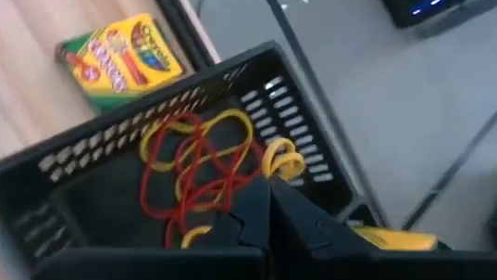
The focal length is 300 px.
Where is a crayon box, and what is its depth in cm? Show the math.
Pixel: (118, 58)
Opposite edges: (76, 80), (166, 41)
Span in the image = sqrt((166 - 76)^2 + (80 - 41)^2) = 98 px
Physical span ≈ 9.6 cm
Depth = focal length * physical span / span in the image = 300 * 9.6 / 98 = 29.4 cm
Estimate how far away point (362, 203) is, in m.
0.186
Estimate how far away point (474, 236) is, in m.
2.042
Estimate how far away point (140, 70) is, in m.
0.295
